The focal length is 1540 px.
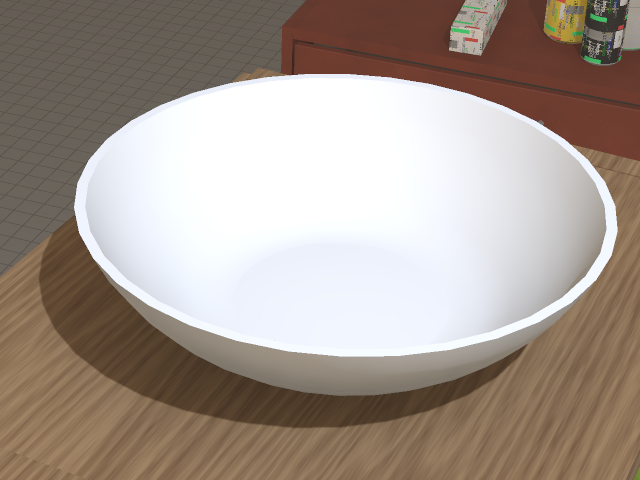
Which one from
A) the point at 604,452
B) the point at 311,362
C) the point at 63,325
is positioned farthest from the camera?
the point at 63,325

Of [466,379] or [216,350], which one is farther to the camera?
[466,379]

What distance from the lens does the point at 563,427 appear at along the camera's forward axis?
0.410m

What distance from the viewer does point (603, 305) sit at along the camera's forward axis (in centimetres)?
45.9

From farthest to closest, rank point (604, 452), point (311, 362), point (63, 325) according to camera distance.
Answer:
point (63, 325)
point (604, 452)
point (311, 362)

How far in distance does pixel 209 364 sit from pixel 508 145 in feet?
0.387

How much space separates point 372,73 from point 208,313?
5.308 ft

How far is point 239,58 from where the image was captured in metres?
3.236

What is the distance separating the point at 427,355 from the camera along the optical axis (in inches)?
14.56

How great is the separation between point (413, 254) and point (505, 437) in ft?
0.274

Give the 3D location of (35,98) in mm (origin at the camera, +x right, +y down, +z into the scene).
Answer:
(-565, -281, 3053)

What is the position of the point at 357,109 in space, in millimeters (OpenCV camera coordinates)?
(12, -42, 491)

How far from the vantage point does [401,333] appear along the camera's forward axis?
1.432 feet

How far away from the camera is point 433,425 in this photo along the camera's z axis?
409 millimetres

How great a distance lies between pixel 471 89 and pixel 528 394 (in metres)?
1.600

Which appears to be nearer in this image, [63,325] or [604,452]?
[604,452]

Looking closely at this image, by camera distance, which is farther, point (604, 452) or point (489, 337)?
point (604, 452)

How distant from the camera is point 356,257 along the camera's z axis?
1.538 ft

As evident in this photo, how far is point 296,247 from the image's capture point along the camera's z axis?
472mm

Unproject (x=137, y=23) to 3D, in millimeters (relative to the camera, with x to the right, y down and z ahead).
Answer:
(-399, -474, 3365)

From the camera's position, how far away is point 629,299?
462mm

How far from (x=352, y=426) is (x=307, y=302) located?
0.053 meters

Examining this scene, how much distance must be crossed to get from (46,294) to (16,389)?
4.5 cm
